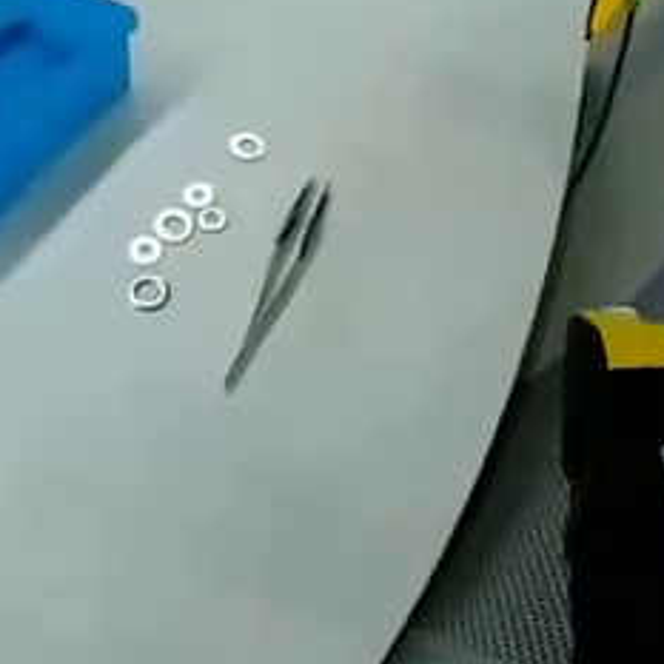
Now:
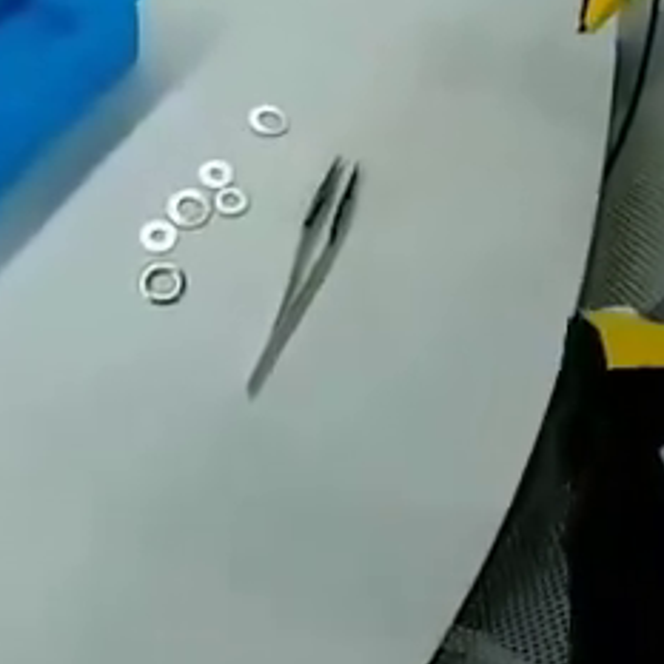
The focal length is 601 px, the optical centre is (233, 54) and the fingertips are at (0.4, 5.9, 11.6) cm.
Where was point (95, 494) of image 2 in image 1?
[85, 485]
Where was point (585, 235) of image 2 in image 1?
[545, 249]
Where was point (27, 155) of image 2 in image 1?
[27, 176]
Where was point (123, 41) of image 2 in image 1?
[116, 72]
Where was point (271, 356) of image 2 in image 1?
[245, 361]
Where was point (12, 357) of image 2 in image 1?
[12, 359]
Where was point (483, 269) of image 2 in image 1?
[444, 281]
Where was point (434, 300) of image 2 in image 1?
[397, 310]
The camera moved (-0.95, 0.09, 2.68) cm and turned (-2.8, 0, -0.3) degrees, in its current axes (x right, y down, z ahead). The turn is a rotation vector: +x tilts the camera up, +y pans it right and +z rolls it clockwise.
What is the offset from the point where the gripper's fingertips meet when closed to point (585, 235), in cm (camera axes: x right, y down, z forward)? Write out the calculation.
Match in image 1: (545, 249)
Lens distortion: too large to triangulate
Estimated depth ~ 24.9 cm
Right of the camera ~ 17.3 cm
Down from the camera ~ 8.9 cm
From the fingertips = (right, down, depth) - fingertips = (17.3, 8.9, 24.9) - (0.4, 5.9, 11.6) = (16.9, 3.0, 13.3) cm
Would the fingertips close on that exact spot? no
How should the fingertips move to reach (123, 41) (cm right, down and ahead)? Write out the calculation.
Match in image 1: (116, 72)
Lens distortion: small
With the camera's turn undone = (116, 72) rotated by (2.8, 0, 0.3) degrees = (116, 42)
Disparity in x = 116 - 123 = -7 px, too small to triangulate
Estimated depth ~ 30.6 cm
Right of the camera = (x - centre x) * depth / focal length = (123 - 233) * 30.6 / 601 = -5.6 cm
Down from the camera = (y - centre y) * depth / focal length = (41 - 54) * 30.6 / 601 = -0.7 cm
From the fingertips = (right, down, depth) - fingertips = (-5.6, -0.7, 30.6) - (0.4, 5.9, 11.6) = (-6.0, -6.6, 19.0) cm
Would the fingertips close on that exact spot? no
